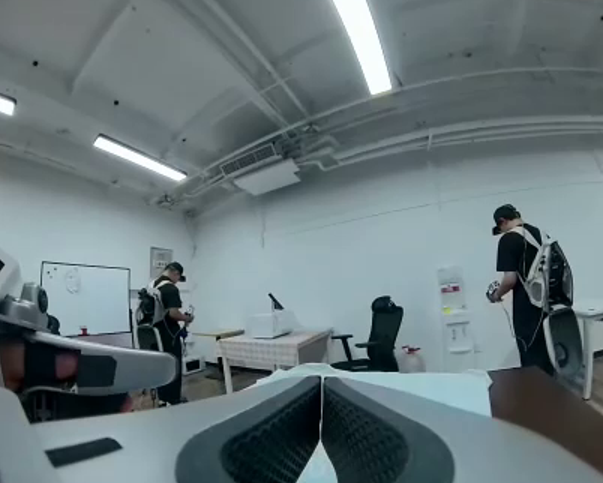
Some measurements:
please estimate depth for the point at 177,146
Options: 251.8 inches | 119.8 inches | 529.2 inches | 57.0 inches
119.8 inches

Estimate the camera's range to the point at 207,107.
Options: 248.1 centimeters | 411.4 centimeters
248.1 centimeters

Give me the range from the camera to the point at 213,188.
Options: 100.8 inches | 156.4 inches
156.4 inches

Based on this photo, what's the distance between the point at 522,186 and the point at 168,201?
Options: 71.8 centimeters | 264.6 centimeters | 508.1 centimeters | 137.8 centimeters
508.1 centimeters

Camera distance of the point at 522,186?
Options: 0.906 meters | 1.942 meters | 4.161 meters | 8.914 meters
1.942 meters

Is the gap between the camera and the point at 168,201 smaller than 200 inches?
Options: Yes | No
Yes

